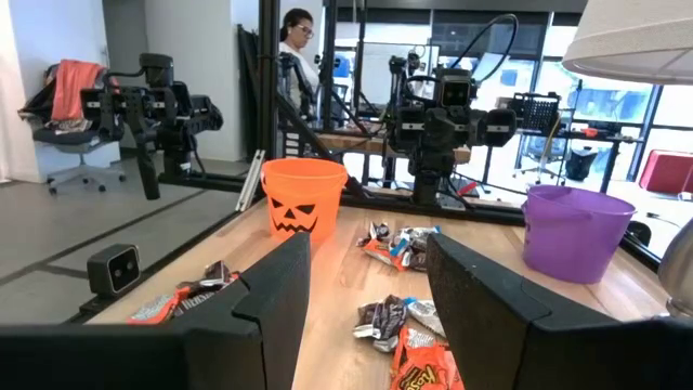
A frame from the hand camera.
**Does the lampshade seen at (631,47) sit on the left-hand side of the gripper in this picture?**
No

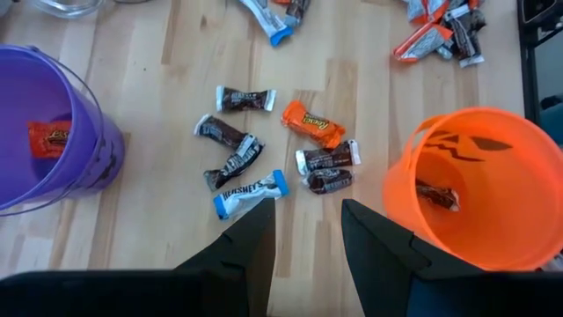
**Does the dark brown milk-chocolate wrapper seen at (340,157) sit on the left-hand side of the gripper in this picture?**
No

